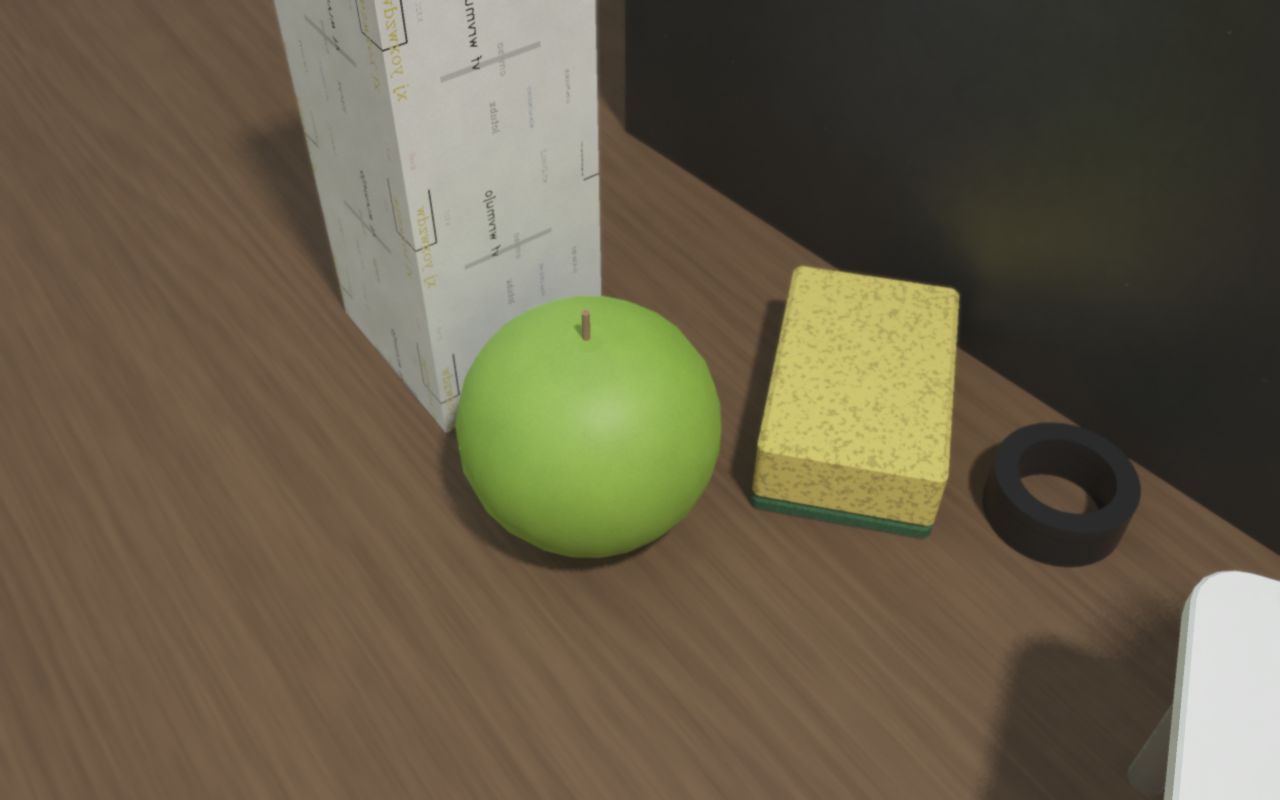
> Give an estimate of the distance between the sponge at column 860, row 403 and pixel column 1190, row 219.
114 mm.
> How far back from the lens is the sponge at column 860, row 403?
397 mm.
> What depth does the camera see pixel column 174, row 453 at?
422 mm.
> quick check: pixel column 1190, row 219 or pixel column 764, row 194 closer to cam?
Pixel column 1190, row 219.
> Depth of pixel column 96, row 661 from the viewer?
365 mm.
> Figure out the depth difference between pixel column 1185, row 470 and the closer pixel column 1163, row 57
68 mm.
